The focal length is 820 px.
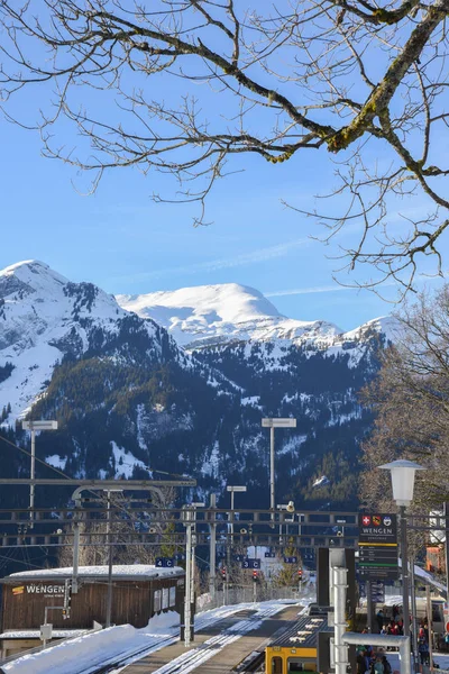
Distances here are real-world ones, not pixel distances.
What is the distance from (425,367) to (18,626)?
69.9ft

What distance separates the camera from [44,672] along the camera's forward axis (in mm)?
21359

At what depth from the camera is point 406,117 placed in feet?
20.7

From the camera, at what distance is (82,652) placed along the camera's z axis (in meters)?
24.1

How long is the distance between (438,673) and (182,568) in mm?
23120

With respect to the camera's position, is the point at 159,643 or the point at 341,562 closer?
the point at 341,562

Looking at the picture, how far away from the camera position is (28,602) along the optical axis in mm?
35625

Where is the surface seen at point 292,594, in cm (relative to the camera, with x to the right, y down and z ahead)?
(522, 1981, 6288)

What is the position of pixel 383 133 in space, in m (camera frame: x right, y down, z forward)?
(1.11, -1.42, 5.70)

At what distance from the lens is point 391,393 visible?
97.9ft

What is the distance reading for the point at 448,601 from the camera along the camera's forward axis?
73.9ft

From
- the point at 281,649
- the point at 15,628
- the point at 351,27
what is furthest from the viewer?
the point at 15,628

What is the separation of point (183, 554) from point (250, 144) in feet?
187

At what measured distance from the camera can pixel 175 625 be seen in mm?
35438

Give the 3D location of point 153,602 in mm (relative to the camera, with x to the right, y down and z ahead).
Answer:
(-3051, 11364, 35000)

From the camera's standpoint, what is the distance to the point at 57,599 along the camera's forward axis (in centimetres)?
3547

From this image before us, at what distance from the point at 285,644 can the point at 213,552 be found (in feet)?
69.9

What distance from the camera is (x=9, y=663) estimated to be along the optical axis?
20.4 metres

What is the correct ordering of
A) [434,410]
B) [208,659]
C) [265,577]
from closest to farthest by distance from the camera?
[208,659]
[434,410]
[265,577]

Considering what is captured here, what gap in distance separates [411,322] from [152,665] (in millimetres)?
13286

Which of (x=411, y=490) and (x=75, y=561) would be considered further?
(x=75, y=561)

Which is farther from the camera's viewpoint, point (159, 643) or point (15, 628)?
point (15, 628)

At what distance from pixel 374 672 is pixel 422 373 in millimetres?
10213
